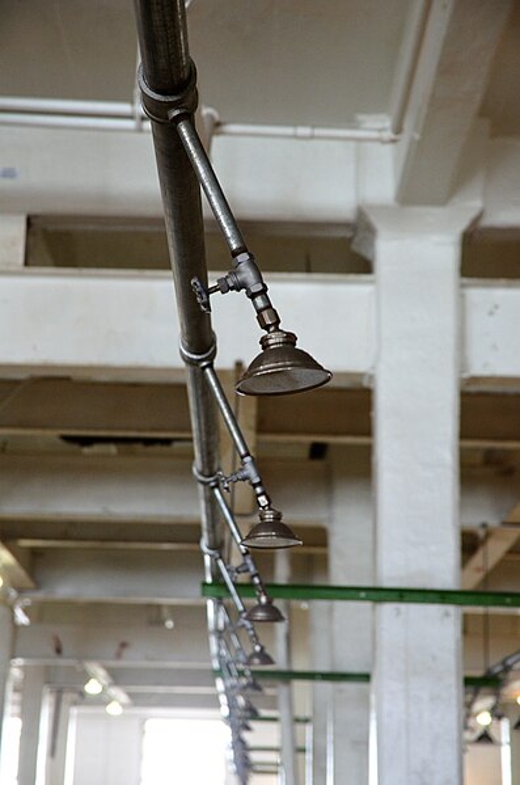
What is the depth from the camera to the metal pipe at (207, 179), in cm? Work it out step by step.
Edges: (182, 119), (240, 254)
Real size parallel to the image plane ≈ 37.7 cm
Size in the image = √((240 - 182)² + (254 - 119)²) = 147 px
Focal length ≈ 1250 px
Distance = focal length · real size / size in the image = 1250 · 37.7 / 147 = 320.6 cm
